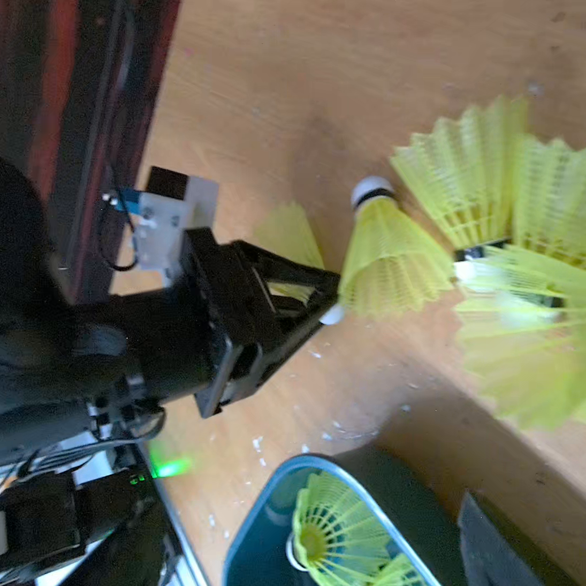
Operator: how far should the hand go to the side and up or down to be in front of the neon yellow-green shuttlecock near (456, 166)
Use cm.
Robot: 6.8 cm right, 7.2 cm up.
